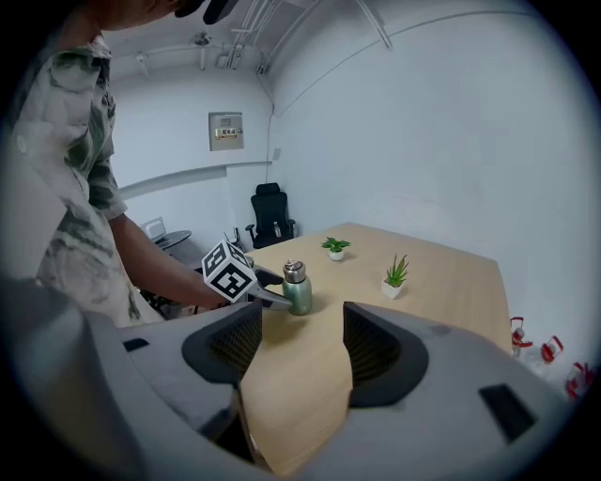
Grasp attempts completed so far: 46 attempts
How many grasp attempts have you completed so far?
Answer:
I have completed 46 grasp attempts so far.
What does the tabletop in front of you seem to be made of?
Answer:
It seems to be made of light-coloured wood or a wood-look laminate.
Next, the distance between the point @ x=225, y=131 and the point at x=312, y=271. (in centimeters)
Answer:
222.2
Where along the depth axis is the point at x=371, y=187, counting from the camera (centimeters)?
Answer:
96.8
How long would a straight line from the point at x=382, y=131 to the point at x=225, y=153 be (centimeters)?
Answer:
191.2
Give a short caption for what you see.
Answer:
Gripper view of a tabletop with potted plants
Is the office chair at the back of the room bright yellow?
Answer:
No, it's black.
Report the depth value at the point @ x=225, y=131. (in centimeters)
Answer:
158.9
